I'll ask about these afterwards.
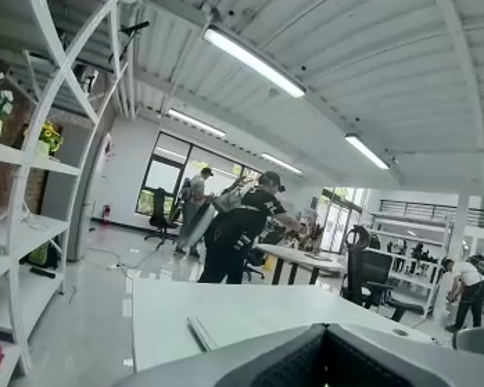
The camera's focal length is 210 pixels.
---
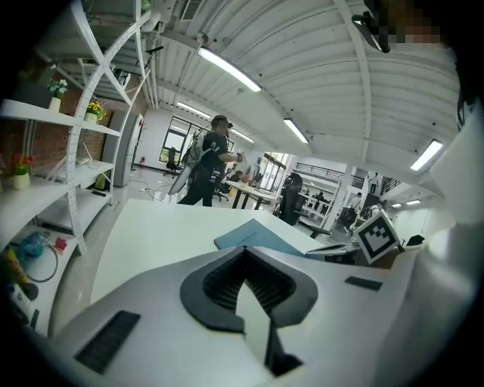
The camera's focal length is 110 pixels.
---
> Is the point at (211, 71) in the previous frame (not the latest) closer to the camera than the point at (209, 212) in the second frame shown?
No
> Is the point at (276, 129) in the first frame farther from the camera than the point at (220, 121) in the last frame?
Yes
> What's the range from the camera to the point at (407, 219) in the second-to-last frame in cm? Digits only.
322
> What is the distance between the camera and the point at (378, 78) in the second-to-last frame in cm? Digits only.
191
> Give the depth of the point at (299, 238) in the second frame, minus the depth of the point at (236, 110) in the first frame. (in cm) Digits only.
-354
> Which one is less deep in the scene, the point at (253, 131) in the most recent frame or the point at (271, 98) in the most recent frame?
point at (271, 98) in the most recent frame
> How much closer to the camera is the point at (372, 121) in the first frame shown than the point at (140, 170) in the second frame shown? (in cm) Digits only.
69
